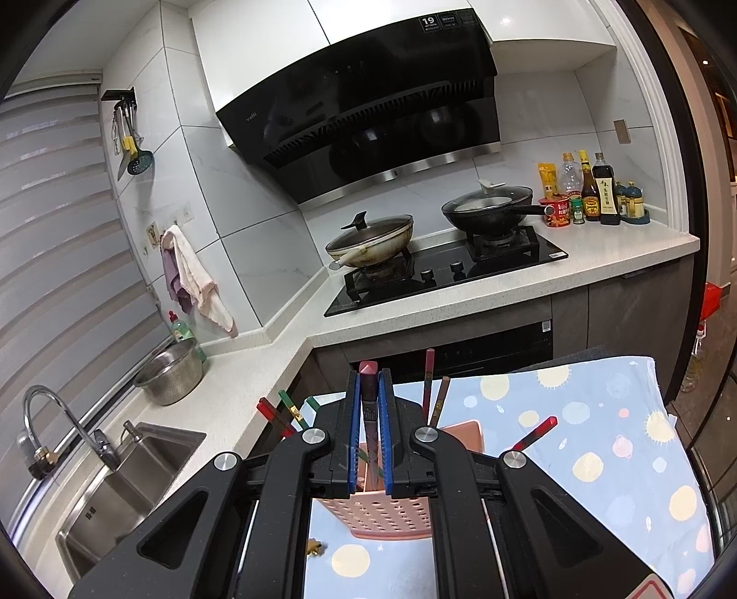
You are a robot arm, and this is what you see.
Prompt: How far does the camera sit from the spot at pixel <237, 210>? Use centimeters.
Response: I'd say 81.7 centimeters.

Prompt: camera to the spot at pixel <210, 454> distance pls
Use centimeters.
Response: Its depth is about 44.4 centimeters.

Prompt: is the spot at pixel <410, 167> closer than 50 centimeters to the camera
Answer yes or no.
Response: No

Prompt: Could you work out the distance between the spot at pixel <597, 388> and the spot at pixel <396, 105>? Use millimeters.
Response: Somewhere around 939 millimeters.

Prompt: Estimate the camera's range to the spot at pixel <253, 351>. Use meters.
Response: I'd say 0.836 meters.

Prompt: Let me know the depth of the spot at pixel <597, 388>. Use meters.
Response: 0.346 meters, roughly.

